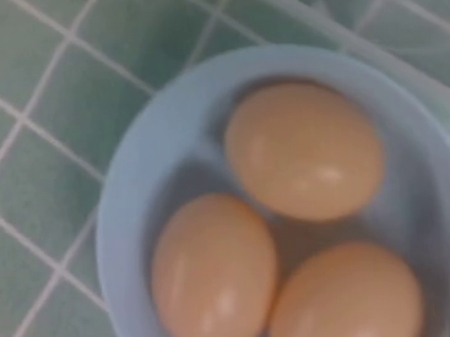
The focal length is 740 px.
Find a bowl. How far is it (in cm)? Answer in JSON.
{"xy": [169, 161], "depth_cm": 26.6}
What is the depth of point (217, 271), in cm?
23.7
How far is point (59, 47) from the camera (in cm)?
30.2
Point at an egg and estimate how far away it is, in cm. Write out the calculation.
Pixel: (347, 324)
Edges: (271, 322), (423, 322)
Apparent span = 423 − 271 = 152 px
Actual span ≈ 4.7 cm
Distance = focal length × actual span / apparent span = 740 × 4.7 / 152 = 22.9 cm
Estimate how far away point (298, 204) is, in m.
0.24
